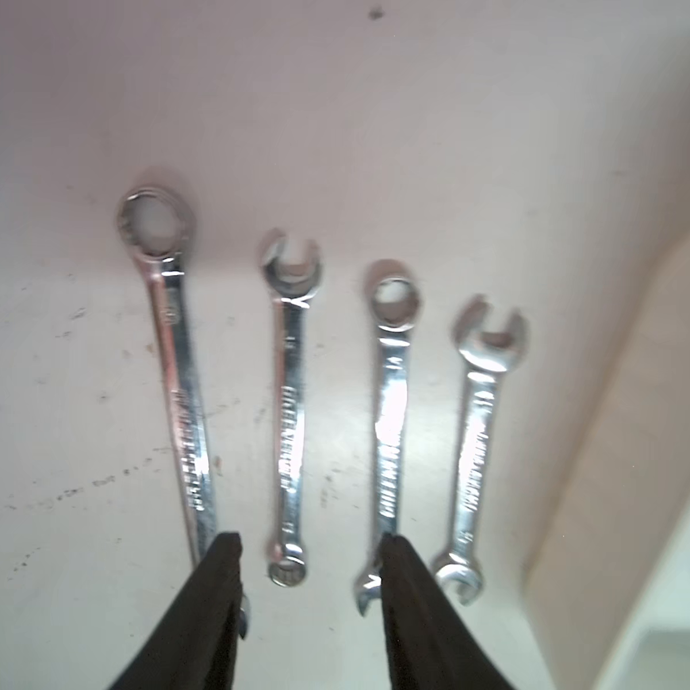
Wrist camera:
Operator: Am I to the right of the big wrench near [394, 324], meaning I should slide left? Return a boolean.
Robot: false
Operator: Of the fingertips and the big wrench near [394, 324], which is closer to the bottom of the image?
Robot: the fingertips
